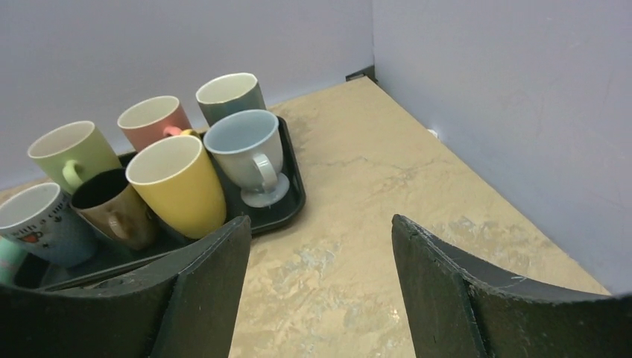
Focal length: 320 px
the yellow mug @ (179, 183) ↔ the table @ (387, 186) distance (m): 0.23
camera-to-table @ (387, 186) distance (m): 0.39
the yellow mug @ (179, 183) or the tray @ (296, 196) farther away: tray
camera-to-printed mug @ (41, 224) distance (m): 0.33
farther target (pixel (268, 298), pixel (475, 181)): pixel (475, 181)
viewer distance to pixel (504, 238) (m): 0.31
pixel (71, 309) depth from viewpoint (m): 0.05
